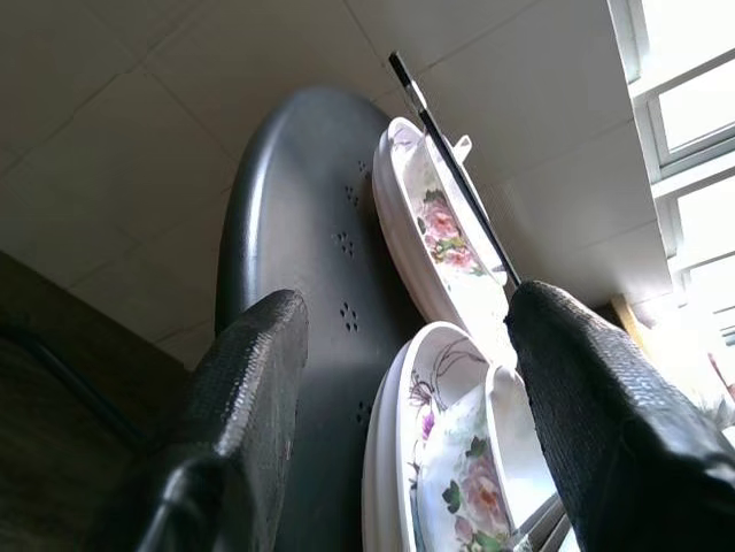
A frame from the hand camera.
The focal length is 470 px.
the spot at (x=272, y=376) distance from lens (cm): 7.2
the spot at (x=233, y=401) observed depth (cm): 6.2
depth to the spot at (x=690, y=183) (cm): 74.6
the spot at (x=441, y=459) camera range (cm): 22.4
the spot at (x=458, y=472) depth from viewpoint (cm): 21.1
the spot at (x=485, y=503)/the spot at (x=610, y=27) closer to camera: spot at (x=485, y=503)
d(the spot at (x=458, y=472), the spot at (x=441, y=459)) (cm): 1.4
